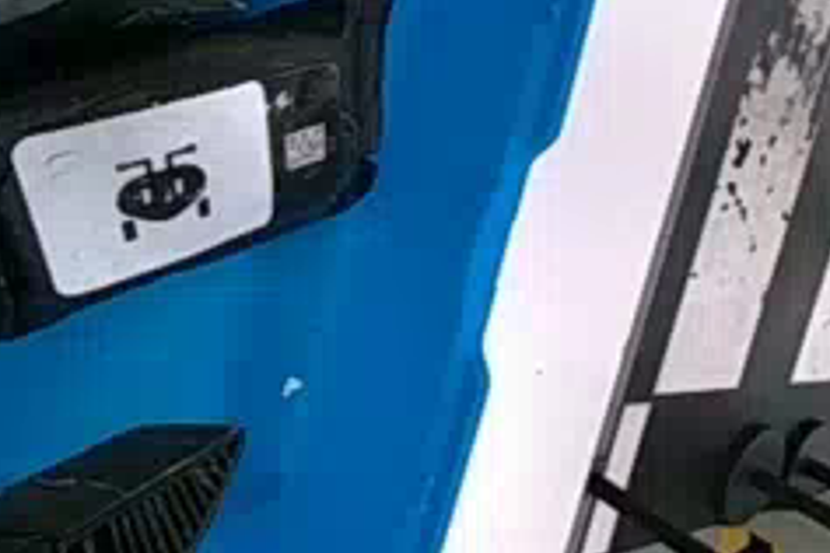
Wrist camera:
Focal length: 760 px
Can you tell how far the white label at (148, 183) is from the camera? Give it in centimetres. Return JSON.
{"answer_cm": 21.0}
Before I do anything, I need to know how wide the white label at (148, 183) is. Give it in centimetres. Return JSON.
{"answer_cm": 6.6}
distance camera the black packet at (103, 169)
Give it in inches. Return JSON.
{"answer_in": 7.8}
